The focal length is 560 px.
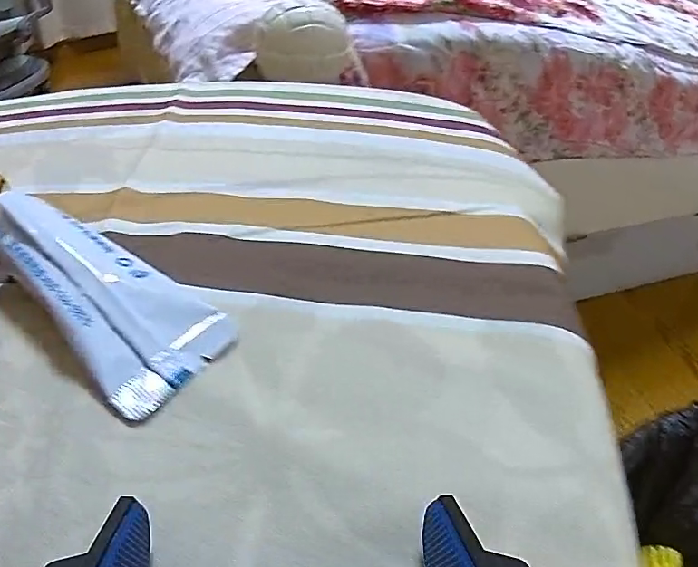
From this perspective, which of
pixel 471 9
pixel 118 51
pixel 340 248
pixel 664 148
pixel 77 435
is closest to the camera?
pixel 77 435

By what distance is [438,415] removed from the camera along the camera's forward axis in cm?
15.1

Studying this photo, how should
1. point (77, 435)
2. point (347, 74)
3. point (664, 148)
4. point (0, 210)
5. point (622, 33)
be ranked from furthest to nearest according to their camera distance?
1. point (664, 148)
2. point (622, 33)
3. point (347, 74)
4. point (0, 210)
5. point (77, 435)

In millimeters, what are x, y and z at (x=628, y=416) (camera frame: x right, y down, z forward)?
(552, 237, 972)

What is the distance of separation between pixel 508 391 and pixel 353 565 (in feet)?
0.236

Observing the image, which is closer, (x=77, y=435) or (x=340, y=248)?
(x=77, y=435)

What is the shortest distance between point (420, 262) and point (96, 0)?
2.827m

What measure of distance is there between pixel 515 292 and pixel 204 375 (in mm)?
112

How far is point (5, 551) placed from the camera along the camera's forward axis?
104mm

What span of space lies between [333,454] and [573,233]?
3.056 ft

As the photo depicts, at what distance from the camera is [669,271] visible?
128.8cm

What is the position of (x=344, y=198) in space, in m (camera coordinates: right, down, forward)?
(-0.001, -0.035, 0.231)

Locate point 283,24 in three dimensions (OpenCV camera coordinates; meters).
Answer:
(-0.055, -0.244, 0.481)

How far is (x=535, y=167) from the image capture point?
0.801 m

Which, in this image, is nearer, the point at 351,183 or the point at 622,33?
the point at 351,183

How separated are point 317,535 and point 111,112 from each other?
0.885ft

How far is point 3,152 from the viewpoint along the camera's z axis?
0.851 feet

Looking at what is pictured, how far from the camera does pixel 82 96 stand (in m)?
0.321

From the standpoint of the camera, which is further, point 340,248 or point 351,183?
point 351,183

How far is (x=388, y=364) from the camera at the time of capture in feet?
0.534

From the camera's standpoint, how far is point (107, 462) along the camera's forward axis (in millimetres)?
127

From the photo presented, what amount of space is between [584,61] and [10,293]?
77.2cm

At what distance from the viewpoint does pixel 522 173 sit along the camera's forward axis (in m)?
0.277
